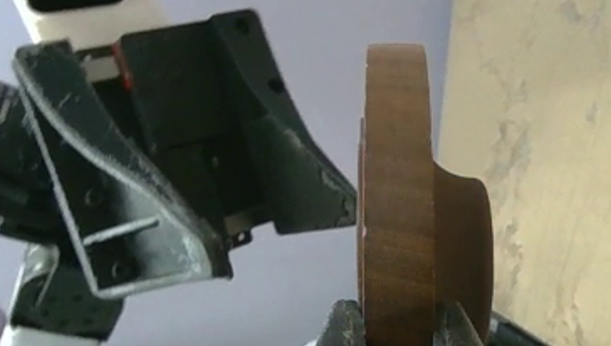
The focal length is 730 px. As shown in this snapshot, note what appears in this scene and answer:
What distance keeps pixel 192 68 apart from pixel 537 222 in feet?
1.162

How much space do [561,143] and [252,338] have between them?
46.1 cm

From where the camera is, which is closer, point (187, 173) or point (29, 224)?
point (187, 173)

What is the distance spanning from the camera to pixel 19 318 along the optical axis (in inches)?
17.25

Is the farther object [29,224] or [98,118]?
[29,224]

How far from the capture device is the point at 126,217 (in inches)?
11.14

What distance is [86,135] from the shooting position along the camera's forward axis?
0.908 feet

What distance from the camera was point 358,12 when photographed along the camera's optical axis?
2.788 ft

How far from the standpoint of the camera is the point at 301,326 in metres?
0.870

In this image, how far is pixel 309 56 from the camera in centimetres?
84.6

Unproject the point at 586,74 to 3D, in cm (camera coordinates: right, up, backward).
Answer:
(20.8, 7.3, -52.5)

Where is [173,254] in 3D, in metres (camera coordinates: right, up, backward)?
(-0.046, -0.029, -0.266)

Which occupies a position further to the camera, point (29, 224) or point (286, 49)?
point (286, 49)

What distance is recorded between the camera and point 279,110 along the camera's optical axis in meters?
0.309

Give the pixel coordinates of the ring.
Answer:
(398, 212)

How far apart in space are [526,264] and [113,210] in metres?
0.403

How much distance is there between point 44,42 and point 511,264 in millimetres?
448

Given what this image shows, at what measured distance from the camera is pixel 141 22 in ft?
1.119
